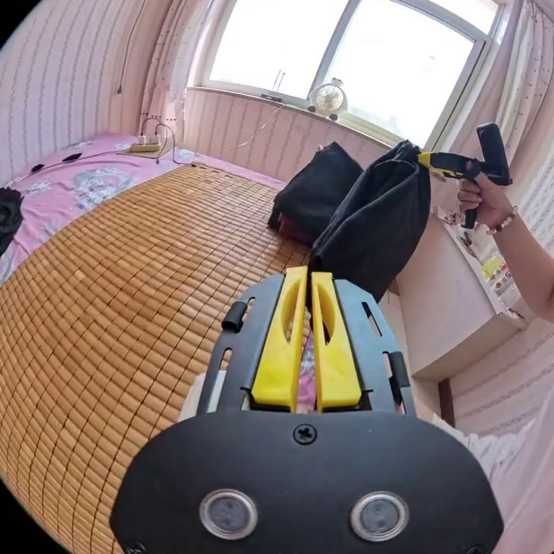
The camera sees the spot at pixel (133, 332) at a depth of 38 cm.
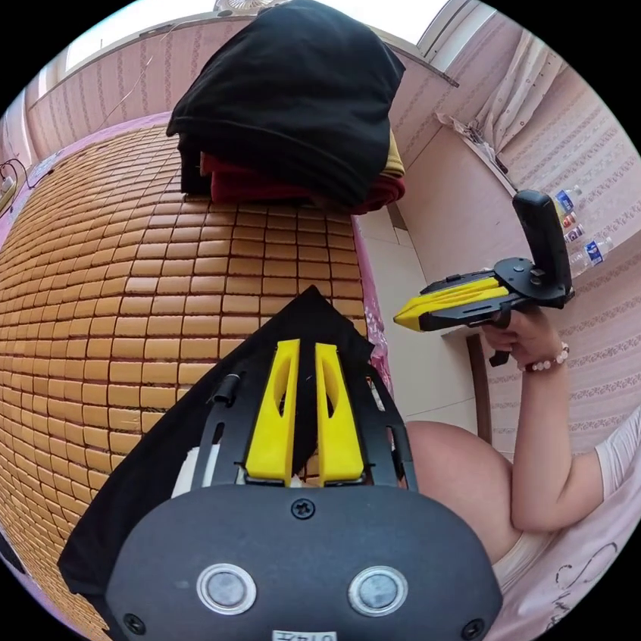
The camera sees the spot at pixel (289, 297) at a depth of 29 cm.
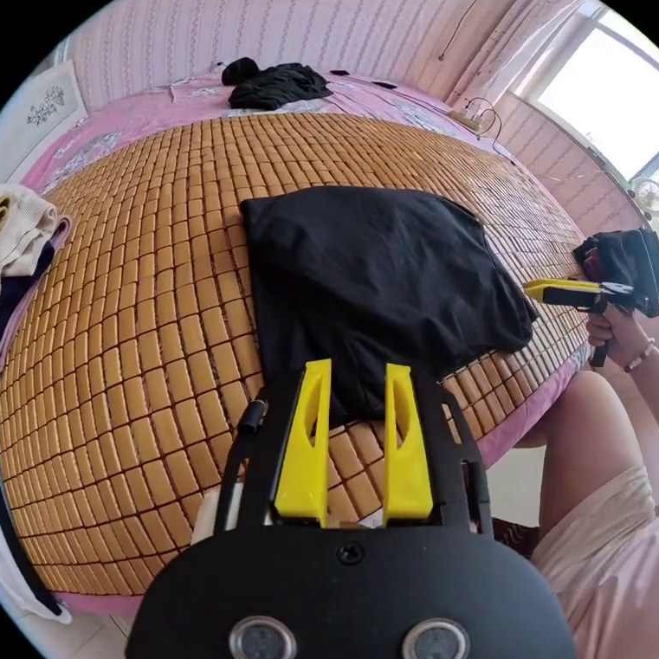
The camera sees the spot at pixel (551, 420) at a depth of 31 cm.
